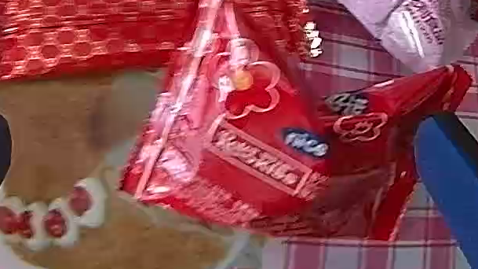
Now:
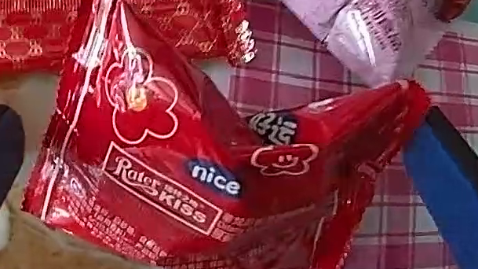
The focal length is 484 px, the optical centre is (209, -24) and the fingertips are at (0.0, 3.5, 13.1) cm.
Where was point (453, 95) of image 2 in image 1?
out of view
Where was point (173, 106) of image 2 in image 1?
[273, 85]
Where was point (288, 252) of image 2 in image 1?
[353, 217]
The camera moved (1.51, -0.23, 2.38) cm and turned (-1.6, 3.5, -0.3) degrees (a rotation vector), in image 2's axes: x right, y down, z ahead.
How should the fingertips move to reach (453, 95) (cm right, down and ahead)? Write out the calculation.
Same point in image 1: out of view, so can't triangulate
Depth by eye ≈ 16.1 cm
Right of the camera ≈ 9.1 cm
Down from the camera ≈ 4.5 cm
From the fingertips = (right, down, depth) − fingertips = (9.1, 4.5, 16.1) − (0.0, 3.5, 13.1) = (9.1, 1.0, 3.0) cm
Would closing now pinch that exact spot? no
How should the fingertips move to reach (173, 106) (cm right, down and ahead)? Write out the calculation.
Same point in image 1: (273, 85)
Lens distortion: small
Corrected for the turn = (273, 85) rotated by (1.6, -3.5, 0.3) degrees = (242, 71)
Parallax in x = 242 − 173 = 69 px
Pixels from centre = 242 − 209 = 33 px
Depth = (focal length × move right − pixels from centre × move ahead) ÷ parallax = (484 × 1.51 − 33 × 2.38) ÷ 69 = (730.84 − 78.54) ÷ 69 = 652.3 ÷ 69 = 9.5 cm
Right of the camera = (x − centre x) × depth ÷ focal length = (173 − 209) × 9.5 ÷ 484 = -0.7 cm
Down from the camera = (y − centre y) × depth ÷ focal length = (106 − (-24)) × 9.5 ÷ 484 = 2.6 cm
From the fingertips = (right, down, depth) − fingertips = (-0.7, 2.6, 9.5) − (0.0, 3.5, 13.1) = (-0.7, -0.9, -3.6) cm
Would closing now pinch that exact spot? maybe
